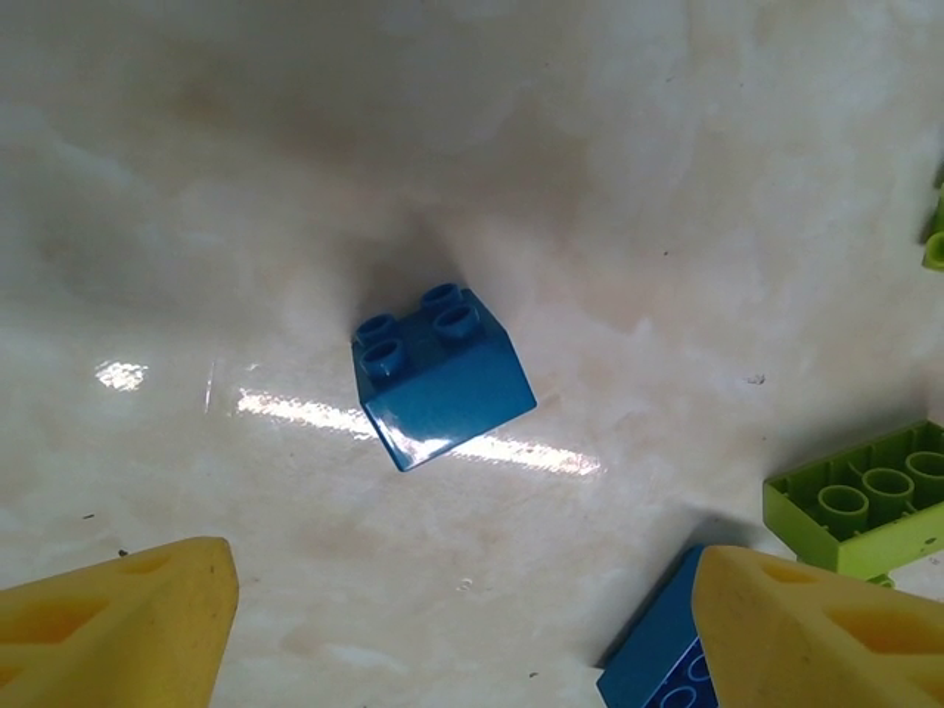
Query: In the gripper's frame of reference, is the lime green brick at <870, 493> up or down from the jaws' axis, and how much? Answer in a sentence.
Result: The up/down offset of the lime green brick at <870, 493> from the tool axis, in the tool frame, is 4cm down.
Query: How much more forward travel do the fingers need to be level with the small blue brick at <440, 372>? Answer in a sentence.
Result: In the gripper's forward direction, the gap from the tips to the small blue brick at <440, 372> measures 3cm.
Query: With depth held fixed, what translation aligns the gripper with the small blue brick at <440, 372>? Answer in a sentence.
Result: In the plane at right angles to the fingers, the tool must move to align with the small blue brick at <440, 372> by 1cm to the left and 2cm up.
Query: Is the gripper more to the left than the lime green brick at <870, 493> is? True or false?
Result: true
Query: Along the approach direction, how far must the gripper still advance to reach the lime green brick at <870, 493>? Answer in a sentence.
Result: Moving straight along its axis, the tool tip reaches the level of the lime green brick at <870, 493> after 7cm.
